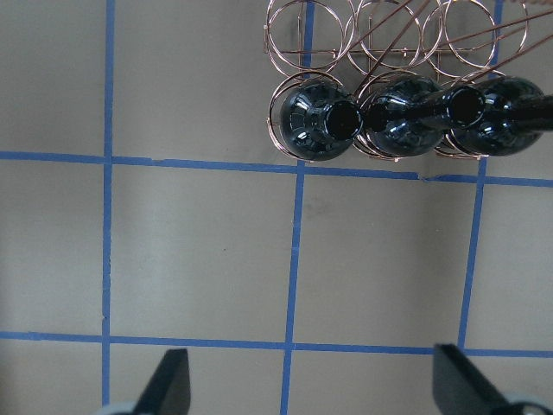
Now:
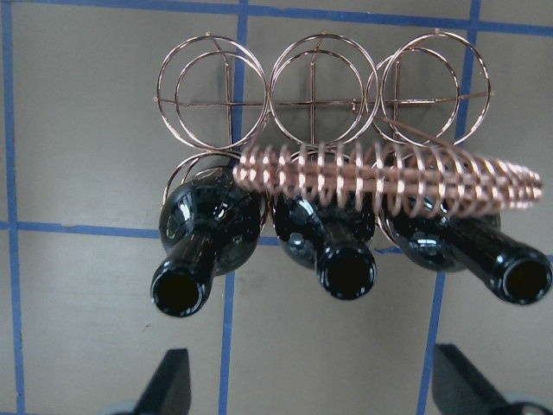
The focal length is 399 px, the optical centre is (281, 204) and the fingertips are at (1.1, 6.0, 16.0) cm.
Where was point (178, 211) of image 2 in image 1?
[297, 108]
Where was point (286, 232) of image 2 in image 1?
[383, 123]
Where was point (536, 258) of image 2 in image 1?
out of view
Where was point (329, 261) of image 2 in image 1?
[452, 101]
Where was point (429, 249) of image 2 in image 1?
[493, 134]
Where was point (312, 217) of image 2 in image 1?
[407, 104]
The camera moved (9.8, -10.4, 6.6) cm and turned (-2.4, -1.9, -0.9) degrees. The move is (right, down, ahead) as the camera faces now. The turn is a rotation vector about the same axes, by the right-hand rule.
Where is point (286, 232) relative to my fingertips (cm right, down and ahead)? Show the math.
Match in image 1: (383, 123)
Lens distortion: small
Without the rotation = (383, 123) rotated by (2.4, 1.9, 0.9) degrees = (400, 106)
Parallax in y = 106 - 232 = -126 px
Pixels from centre = 106 - 204 = -98 px
Depth = (focal length · move down - pixels from centre · move ahead) / parallax = (399 · (-10.4) - (-98) · 6.6) / (-126) = (-4149.6 - (-646.8)) / (-126) = -3502.8 / (-126) = 27.8 cm
Right of the camera = (x - centre x) · depth / focal length = (286 - 281) · 27.8 / 399 = 0.3 cm
Down from the camera = (y - centre y) · depth / focal length = (232 - 204) · 27.8 / 399 = 2.0 cm
From the fingertips = (right, down, depth) - fingertips = (0.3, 2.0, 27.8) - (1.1, 6.0, 16.0) = (-0.8, -4.0, 11.8) cm
Would the fingertips close on that exact spot? no
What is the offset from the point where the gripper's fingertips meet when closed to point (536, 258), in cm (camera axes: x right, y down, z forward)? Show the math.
Match in image 1: out of view, so can't triangulate
Depth ≈ 18.5 cm
Right of the camera = (x - centre x) · depth / focal length = (536 - 281) · 18.5 / 399 = 11.8 cm
Down from the camera = (y - centre y) · depth / focal length = (258 - 204) · 18.5 / 399 = 2.5 cm
From the fingertips = (right, down, depth) - fingertips = (11.8, 2.5, 18.5) - (1.1, 6.0, 16.0) = (10.7, -3.5, 2.5) cm
Would the fingertips close on that exact spot? no
